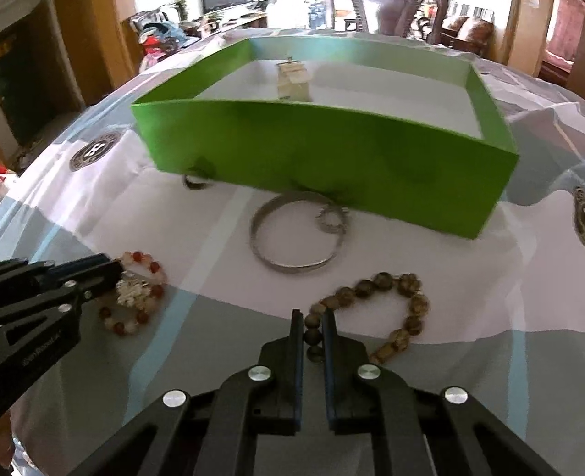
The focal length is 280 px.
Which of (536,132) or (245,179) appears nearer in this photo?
(245,179)

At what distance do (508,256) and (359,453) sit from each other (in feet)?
0.515

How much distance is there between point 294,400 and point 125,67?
3560 mm

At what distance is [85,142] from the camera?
0.329 m

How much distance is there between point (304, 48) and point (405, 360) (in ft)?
1.113

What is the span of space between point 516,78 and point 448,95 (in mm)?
445

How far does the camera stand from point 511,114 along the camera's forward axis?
0.291 m

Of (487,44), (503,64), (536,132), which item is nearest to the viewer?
(536,132)

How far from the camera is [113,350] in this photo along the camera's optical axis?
0.139 m

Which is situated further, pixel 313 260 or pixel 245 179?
pixel 245 179

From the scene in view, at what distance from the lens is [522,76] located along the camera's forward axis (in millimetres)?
454

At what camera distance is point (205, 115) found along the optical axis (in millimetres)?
172

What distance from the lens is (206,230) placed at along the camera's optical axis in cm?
19.2

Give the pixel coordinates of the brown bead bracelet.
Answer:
(403, 310)

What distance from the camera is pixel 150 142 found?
0.704 ft

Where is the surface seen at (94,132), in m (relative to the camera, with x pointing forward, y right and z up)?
(0.348, -0.322, 0.169)

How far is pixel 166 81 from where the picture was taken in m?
0.213

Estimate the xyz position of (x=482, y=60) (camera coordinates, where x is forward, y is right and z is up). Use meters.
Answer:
(0.490, 0.469, 0.460)
